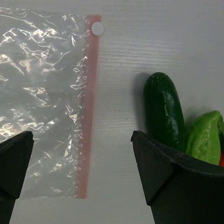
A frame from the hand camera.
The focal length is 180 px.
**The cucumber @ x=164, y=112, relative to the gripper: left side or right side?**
right

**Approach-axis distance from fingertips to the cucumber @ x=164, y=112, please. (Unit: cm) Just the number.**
6.5

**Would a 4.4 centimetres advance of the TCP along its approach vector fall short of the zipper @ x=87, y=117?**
yes

